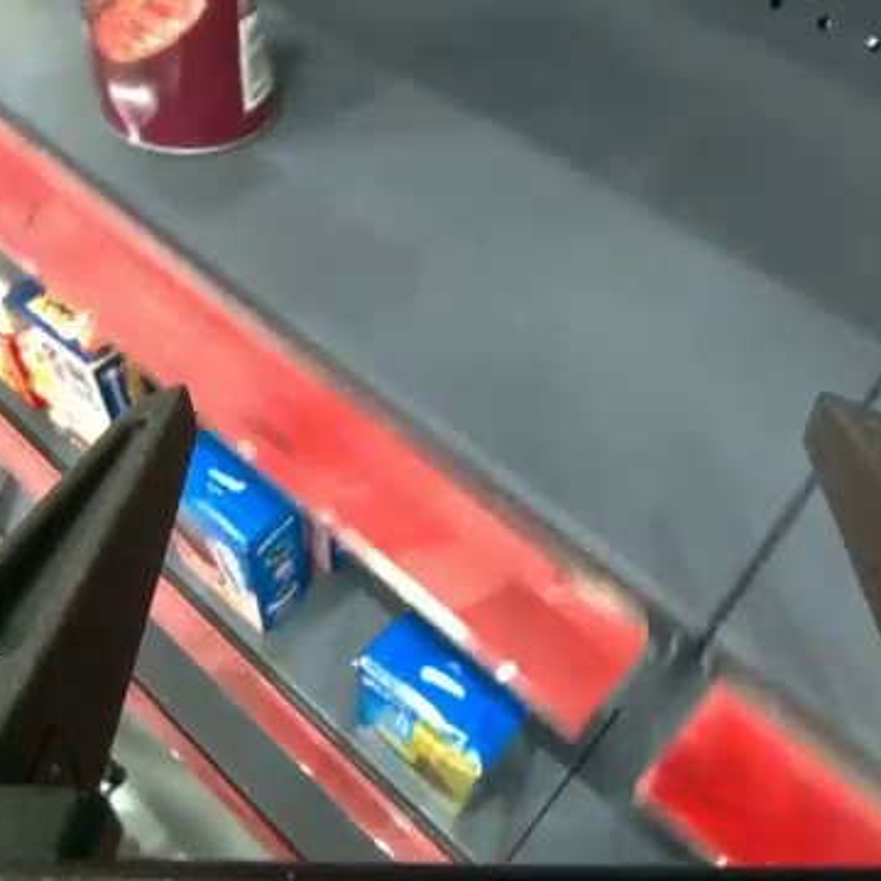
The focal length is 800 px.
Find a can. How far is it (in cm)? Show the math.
Location: (187, 62)
Edges: (94, 77), (275, 77)
Apparent size = 275 − 94 = 181 px
Real size ≈ 6.1 cm
Distance from the camera = focal length × real size / apparent size = 800 × 6.1 / 181 = 27.0 cm
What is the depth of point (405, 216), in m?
0.28
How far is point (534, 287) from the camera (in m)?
0.27
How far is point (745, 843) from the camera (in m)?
0.20
